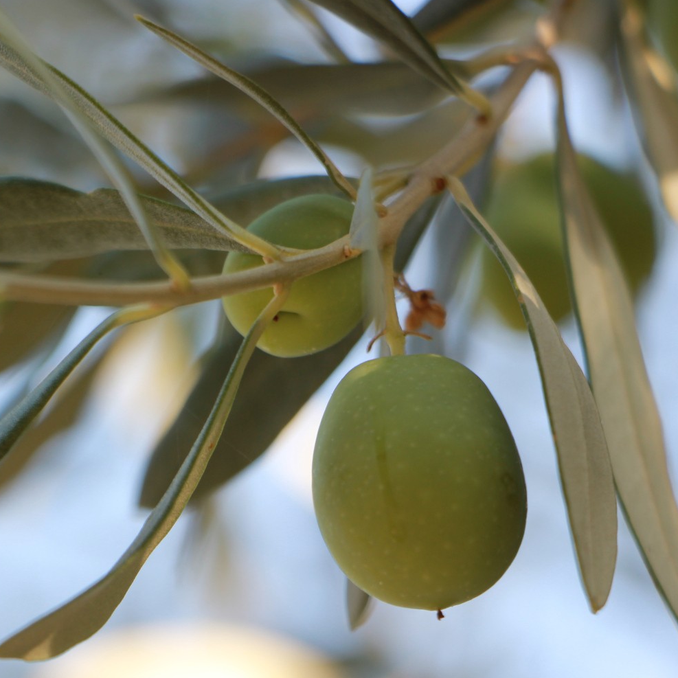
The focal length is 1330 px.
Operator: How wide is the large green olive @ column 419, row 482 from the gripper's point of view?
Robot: 1.7 cm
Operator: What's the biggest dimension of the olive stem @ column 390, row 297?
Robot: 1.0 cm
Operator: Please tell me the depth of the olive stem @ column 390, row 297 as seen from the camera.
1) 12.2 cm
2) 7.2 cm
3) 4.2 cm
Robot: 1
